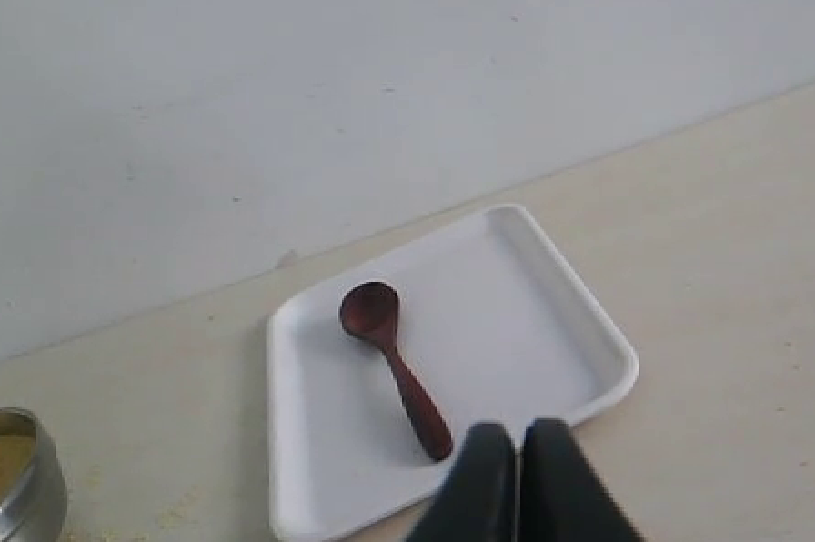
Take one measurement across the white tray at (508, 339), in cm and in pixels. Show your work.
True size ≈ 19.4 cm
Opposite edges: (272, 439), (584, 287)
Size in the image = sqrt((584 - 272)^2 + (439 - 287)^2) = 347 px
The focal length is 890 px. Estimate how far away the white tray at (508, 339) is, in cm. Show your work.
Distance from the camera = focal length * true size / size in the image = 890 * 19.4 / 347 = 49.8 cm
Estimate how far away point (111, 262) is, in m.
0.704
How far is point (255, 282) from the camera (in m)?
0.707
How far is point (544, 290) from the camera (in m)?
0.549
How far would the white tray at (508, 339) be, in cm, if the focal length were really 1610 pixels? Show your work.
Distance from the camera = focal length * true size / size in the image = 1610 * 19.4 / 347 = 90.0 cm
